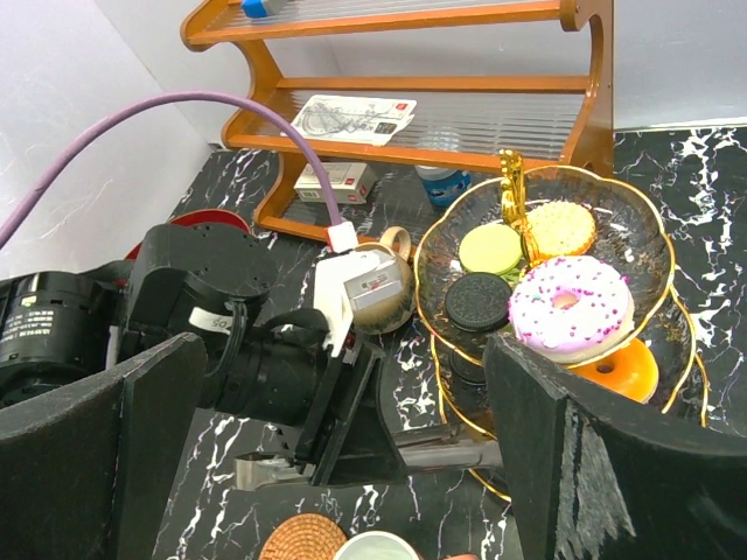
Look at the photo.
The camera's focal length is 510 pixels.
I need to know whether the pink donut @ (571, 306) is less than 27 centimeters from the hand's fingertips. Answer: Yes
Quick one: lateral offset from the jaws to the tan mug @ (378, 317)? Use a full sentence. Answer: Seen from the wrist camera, the tan mug @ (378, 317) is offset from the fingertips by 0.024 meters right.
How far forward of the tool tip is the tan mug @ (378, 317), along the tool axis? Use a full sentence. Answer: Along the gripper's pointing direction, the tan mug @ (378, 317) lies ahead of the fingertips by 0.261 meters.
